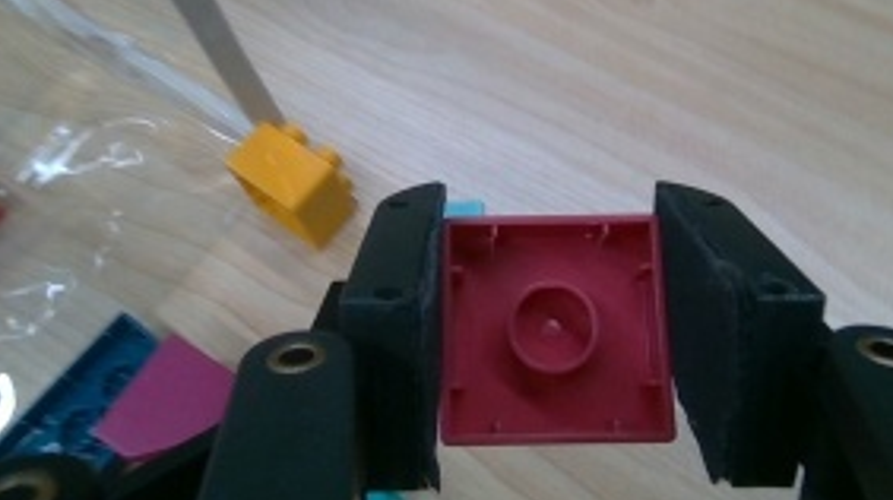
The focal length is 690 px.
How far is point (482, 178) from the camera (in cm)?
24.4
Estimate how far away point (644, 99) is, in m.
0.257
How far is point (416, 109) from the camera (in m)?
0.260
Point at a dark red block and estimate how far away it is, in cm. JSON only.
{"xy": [558, 375], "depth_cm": 8.9}
